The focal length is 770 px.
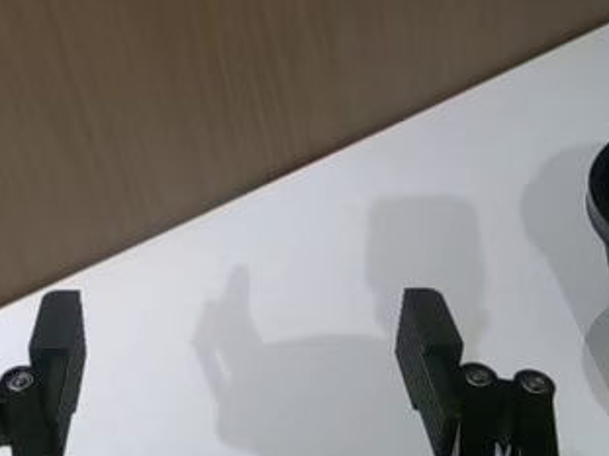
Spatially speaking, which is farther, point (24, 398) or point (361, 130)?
point (361, 130)

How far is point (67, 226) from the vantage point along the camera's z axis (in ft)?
1.276

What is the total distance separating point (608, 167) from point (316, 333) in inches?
5.77

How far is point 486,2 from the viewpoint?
481 millimetres

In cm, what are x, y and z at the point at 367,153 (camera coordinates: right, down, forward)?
(3.5, -4.4, 45.3)

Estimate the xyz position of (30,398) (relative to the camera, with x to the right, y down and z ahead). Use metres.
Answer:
(-0.054, 0.034, 0.151)

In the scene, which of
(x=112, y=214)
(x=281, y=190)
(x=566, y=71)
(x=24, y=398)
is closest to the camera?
(x=24, y=398)

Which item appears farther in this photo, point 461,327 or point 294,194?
point 294,194

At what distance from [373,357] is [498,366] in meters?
0.048

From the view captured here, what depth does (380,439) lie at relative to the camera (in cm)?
29.3

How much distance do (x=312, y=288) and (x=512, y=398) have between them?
0.212 metres

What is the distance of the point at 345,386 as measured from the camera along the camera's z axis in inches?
12.42

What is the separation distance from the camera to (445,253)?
372 mm

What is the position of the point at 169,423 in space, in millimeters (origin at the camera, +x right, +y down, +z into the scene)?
(-55, 78, 312)

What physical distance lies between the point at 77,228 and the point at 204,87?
0.326ft

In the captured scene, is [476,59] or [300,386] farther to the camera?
[476,59]

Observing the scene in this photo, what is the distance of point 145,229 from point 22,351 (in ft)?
0.312

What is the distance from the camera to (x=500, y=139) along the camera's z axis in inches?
17.42

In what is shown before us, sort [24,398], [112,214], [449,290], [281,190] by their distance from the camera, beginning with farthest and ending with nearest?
[281,190] > [112,214] > [449,290] > [24,398]

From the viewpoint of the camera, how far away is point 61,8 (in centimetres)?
33.7

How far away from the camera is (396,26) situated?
0.449 m

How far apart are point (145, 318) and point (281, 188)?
0.378 feet

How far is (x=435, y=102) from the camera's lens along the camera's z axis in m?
0.496
